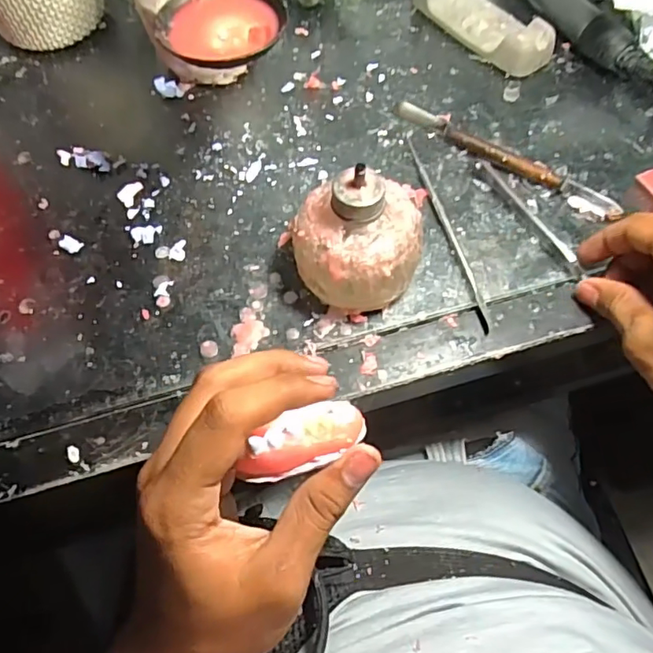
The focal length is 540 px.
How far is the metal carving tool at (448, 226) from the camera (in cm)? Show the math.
Edge pixels: (408, 137), (490, 328)
Physical size parallel to the image plane: about 13.8 cm
Size in pixels = sqrt((490 - 408)^2 + (328 - 137)^2) = 208 px
Depth = focal length * physical size / size in pixels = 540 * 13.8 / 208 = 35.8 cm
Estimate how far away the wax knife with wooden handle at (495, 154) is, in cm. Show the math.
Edge pixels: (398, 104), (620, 218)
Physical size parallel to the image plane: about 17.9 cm
Size in pixels = sqrt((620 - 398)^2 + (218 - 104)^2) = 250 px
Depth = focal length * physical size / size in pixels = 540 * 17.9 / 250 = 38.7 cm
